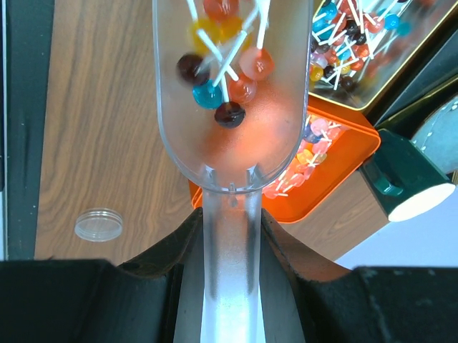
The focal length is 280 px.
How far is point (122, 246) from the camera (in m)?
0.49
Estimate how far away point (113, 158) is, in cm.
33.9
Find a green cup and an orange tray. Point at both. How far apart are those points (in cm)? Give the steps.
Green cup: pixel (408, 185), depth ≈ 33.4 cm
Orange tray: pixel (360, 142), depth ≈ 36.1 cm
Offset in the image plane ≈ 7.1 cm
Depth offset = 36.1 − 33.4 = 2.7 cm
Straight-line distance = √(offset in the image plane² + depth offset²) = √(7.1² + 2.7²) = 7.6 cm
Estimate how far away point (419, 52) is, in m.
0.32
